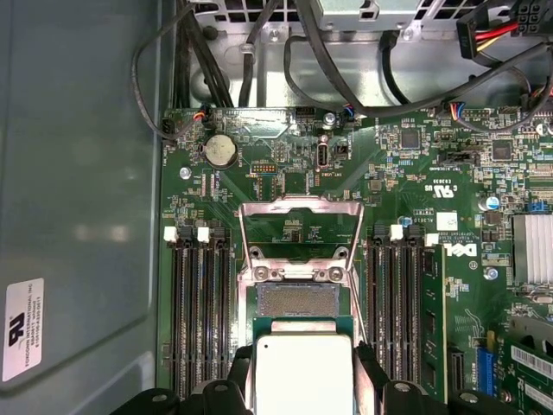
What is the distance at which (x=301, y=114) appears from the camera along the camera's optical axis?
0.224 meters

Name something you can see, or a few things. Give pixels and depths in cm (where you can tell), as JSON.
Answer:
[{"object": "board", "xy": [414, 173], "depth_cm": 21.9}, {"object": "cover", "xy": [301, 206]}]

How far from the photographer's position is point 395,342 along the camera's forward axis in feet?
0.690

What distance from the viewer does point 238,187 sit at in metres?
0.223

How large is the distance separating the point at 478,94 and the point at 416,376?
0.624ft

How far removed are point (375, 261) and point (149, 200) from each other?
14.6cm

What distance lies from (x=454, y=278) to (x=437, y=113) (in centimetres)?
10.6

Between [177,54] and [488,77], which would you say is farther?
[177,54]

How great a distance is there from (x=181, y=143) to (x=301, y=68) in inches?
3.91

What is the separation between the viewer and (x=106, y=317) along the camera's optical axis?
0.164 meters

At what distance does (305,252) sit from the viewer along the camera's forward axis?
0.718 feet

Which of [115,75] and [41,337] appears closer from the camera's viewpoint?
[41,337]

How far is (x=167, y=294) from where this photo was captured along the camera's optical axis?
0.721 feet

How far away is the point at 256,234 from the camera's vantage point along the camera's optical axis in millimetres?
221

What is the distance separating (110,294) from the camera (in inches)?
6.59

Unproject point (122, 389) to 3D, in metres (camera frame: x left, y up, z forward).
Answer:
(0.082, -0.095, 0.183)

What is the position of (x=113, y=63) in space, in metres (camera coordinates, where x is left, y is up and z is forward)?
(0.081, 0.075, 0.170)

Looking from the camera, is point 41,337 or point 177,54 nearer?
point 41,337
